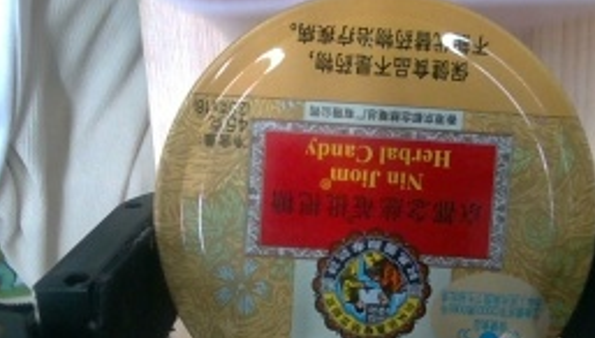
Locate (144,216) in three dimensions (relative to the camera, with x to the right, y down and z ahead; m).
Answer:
(-0.026, 0.008, 0.085)

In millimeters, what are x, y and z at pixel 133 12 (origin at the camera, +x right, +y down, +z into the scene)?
(-90, -85, 282)

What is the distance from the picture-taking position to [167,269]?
79 millimetres

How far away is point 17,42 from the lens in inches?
9.48

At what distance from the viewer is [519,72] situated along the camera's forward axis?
0.238 feet

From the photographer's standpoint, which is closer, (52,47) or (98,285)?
(98,285)

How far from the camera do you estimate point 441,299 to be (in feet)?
0.248

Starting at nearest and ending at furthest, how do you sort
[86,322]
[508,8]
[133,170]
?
[86,322] → [508,8] → [133,170]

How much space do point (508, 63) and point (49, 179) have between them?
10.56 inches

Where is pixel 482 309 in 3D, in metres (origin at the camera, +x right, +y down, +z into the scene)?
(0.029, 0.022, 0.076)

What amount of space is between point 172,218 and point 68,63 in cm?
23.0

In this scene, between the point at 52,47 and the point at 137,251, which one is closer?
the point at 137,251

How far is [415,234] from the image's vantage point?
7.5 centimetres

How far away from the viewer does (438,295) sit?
0.075 metres

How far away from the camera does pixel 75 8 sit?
266 mm

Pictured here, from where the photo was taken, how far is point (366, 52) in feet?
0.240

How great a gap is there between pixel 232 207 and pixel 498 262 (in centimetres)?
4.1

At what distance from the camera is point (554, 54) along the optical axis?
0.245 metres

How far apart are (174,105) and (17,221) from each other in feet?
0.407

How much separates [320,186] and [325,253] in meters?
0.010

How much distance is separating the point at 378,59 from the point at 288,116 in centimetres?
1.5

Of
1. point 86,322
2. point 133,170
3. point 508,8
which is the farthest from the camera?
point 133,170

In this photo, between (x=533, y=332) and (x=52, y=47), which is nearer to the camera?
(x=533, y=332)
